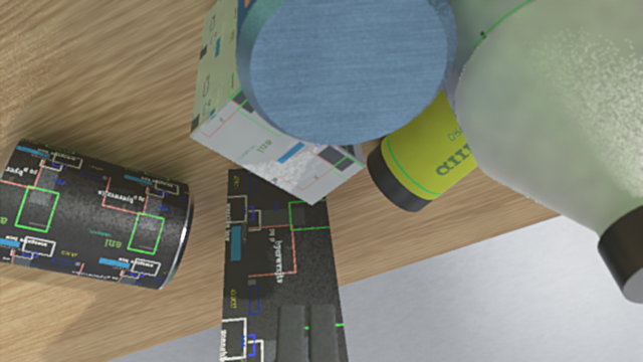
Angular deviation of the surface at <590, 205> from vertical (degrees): 29°
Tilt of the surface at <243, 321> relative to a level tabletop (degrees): 90°
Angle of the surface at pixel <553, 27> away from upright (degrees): 0°
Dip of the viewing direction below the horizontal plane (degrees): 42°
